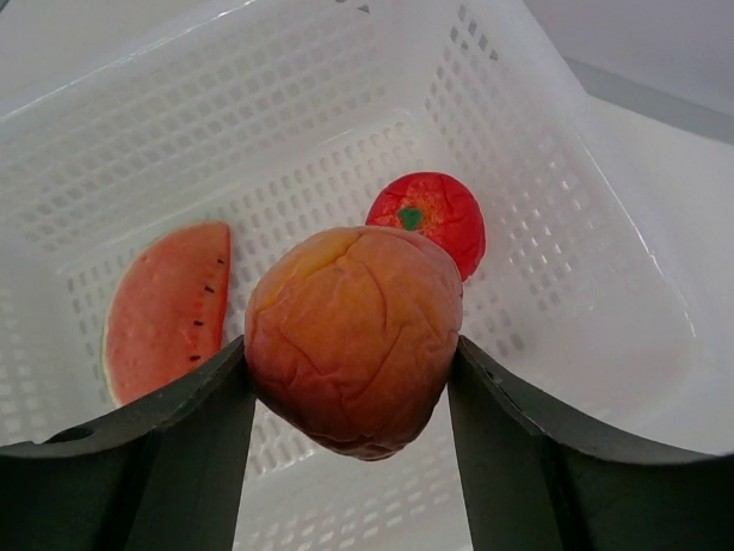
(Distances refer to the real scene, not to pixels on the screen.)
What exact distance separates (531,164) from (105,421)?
0.700 ft

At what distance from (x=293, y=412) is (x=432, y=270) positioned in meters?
0.051

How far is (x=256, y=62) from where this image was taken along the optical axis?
25.6cm

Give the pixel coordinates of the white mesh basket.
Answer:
(520, 110)

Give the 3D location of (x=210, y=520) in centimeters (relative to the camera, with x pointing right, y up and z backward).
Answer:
(-3.3, -5.1, -9.6)

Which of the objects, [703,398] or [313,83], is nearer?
[703,398]

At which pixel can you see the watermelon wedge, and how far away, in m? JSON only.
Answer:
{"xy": [162, 311], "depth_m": 0.260}

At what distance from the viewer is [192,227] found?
282mm

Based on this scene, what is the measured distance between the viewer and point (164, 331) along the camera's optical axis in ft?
0.849

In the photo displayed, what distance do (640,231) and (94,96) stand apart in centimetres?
26.3

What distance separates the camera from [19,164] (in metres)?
0.248

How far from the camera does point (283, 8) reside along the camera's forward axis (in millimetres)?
236

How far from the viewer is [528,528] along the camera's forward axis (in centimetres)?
7.8

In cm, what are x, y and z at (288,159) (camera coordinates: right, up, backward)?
(-5.2, 7.6, -30.7)

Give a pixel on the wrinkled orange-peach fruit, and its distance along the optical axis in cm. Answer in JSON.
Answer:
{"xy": [347, 331], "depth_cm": 11.1}

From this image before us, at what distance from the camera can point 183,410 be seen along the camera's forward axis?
8.6 centimetres

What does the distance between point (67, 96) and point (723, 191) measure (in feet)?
1.228

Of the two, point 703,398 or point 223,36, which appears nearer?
point 703,398

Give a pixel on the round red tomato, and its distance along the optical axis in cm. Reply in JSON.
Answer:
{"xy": [435, 212], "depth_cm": 22.5}

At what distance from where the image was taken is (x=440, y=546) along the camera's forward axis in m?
0.165

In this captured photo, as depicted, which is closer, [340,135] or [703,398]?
[703,398]
